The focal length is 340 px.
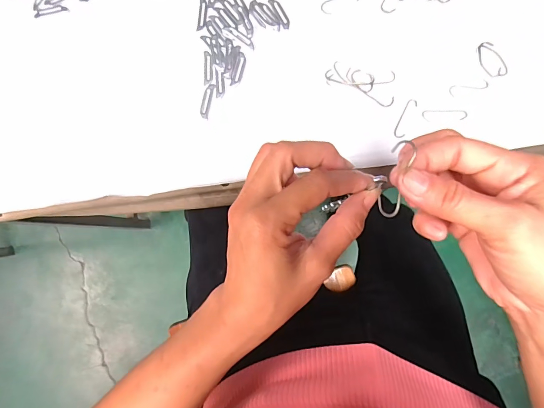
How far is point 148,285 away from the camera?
1.115 m

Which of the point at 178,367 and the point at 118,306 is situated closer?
the point at 178,367

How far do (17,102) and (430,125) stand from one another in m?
0.487

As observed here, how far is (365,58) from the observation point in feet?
1.165

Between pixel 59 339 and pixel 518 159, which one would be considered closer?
pixel 518 159

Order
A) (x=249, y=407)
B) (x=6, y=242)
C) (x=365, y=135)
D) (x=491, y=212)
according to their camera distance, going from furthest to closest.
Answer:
1. (x=6, y=242)
2. (x=365, y=135)
3. (x=249, y=407)
4. (x=491, y=212)

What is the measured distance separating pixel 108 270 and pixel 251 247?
43.55 inches

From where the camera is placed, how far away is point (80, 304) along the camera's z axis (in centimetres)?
113.6

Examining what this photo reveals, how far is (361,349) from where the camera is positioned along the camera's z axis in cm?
31.1

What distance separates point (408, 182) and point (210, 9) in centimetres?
31.1

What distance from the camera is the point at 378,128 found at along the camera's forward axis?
13.79 inches

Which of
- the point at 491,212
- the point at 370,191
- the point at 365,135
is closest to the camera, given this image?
the point at 491,212

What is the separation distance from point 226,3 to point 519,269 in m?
0.364

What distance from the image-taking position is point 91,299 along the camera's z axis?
1118mm

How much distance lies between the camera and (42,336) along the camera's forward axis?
1099mm

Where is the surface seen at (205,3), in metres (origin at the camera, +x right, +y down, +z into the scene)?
(-0.074, -0.222, 0.369)

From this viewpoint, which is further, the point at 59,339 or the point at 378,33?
the point at 59,339

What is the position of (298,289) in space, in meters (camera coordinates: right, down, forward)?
(0.015, 0.049, 0.196)

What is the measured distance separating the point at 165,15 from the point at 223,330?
342 mm

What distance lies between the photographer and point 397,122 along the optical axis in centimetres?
34.9

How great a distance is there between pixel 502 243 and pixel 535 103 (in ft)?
0.885

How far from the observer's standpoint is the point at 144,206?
0.401 meters

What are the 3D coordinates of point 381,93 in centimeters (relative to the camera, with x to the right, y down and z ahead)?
(11.3, -11.5, 35.4)
